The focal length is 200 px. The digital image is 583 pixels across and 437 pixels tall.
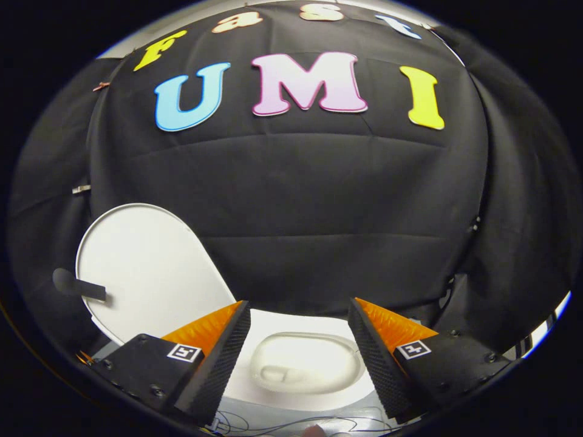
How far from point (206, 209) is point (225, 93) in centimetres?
44.2

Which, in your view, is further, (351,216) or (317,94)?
(351,216)

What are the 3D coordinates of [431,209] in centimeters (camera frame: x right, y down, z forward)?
(49.2, -4.2, 56.1)

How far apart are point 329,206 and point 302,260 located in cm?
24.0

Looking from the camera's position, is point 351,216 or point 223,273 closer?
point 351,216

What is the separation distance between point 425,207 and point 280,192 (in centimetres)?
49.7

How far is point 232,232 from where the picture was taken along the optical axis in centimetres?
63.9

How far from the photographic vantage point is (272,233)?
24.94 inches

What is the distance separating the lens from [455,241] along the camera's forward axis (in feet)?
1.98

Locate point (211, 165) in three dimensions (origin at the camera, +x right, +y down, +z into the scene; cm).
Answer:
(-24.9, -18.7, 55.2)

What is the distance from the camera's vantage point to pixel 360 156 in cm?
51.9

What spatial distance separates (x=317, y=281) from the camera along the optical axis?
70.3 cm

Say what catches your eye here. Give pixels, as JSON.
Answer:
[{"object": "white plastic lid", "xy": [149, 273]}, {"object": "white oval toilet bowl", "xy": [305, 363]}]

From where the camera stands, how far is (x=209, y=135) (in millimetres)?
512

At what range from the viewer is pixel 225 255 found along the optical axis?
0.68 meters

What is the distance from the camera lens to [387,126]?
18.60 inches

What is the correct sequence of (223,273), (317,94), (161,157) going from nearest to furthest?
(317,94) < (161,157) < (223,273)

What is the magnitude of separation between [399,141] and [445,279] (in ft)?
2.53
